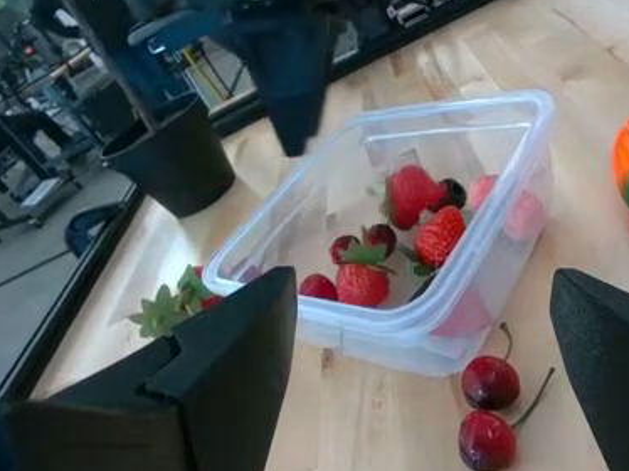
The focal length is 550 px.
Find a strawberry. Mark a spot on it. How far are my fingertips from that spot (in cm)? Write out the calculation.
Where the fingertips would meet: at (426, 289), depth ≈ 11.0 cm
Strawberry: at (441, 232), depth ≈ 29.2 cm
Forward = object depth − fingertip depth = 29.2 − 11.0 = 18.2 cm
Right of the fingertips ≈ 2.5 cm
Down from the fingertips ≈ 0.2 cm
Total distance = √(forward² + right² + down²) = √(18.2² + 2.5² + 0.2²) = 18.4 cm
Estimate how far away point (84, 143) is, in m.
3.831
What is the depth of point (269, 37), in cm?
25.2
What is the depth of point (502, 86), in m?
0.486
